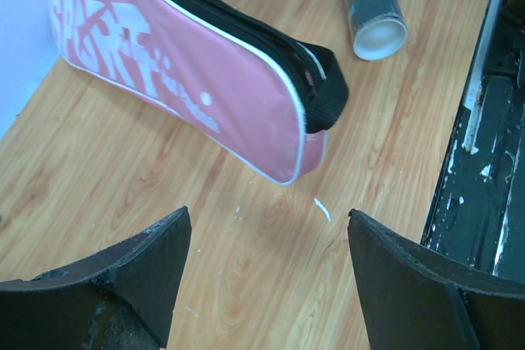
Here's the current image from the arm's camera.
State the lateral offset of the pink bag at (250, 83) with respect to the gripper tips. Left 13 millimeters
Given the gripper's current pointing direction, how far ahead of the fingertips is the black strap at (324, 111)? Around 69 millimeters
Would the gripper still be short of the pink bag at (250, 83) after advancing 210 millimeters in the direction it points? No
